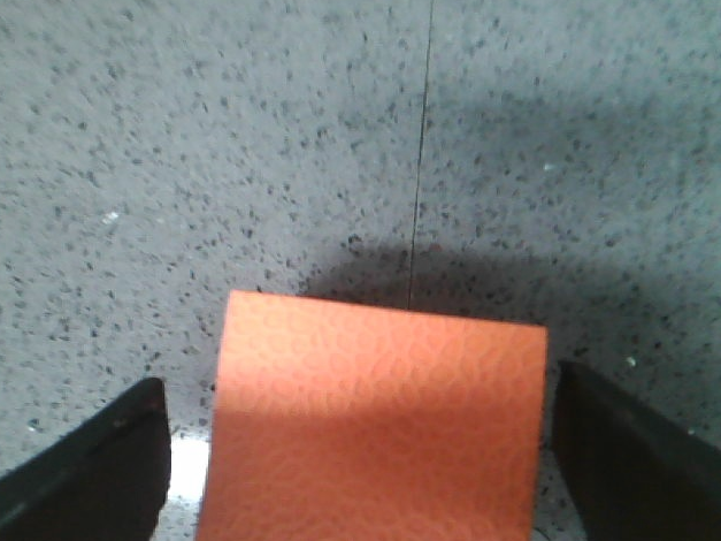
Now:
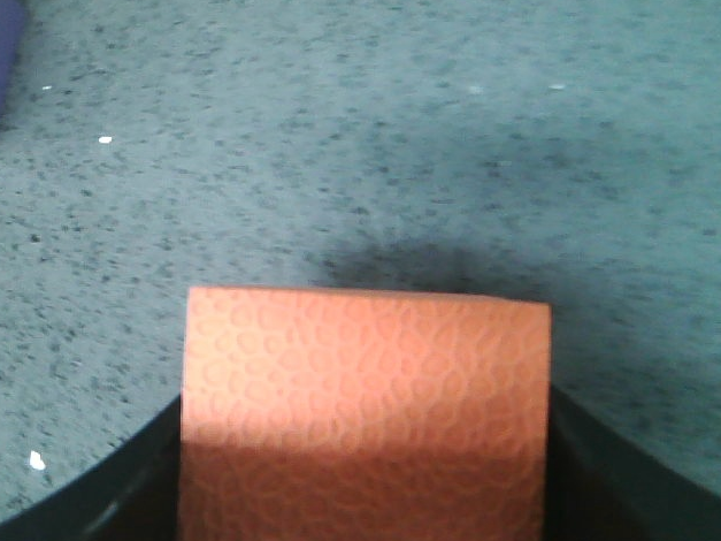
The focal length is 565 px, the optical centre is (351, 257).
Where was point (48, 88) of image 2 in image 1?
out of view
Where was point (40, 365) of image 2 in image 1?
out of view
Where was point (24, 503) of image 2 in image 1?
out of view
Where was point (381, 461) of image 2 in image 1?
moved
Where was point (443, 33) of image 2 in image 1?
out of view
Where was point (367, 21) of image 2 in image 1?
out of view
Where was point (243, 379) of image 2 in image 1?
moved
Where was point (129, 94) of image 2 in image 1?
out of view
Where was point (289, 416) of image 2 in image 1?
moved
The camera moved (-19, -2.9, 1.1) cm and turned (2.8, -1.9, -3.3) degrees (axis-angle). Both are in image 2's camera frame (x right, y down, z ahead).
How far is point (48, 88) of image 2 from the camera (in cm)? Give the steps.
In image 1: out of view, so can't triangulate
Estimated depth ≈ 21.1 cm
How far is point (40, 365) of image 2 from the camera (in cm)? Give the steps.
In image 1: out of view, so can't triangulate
Estimated depth ≈ 19.2 cm
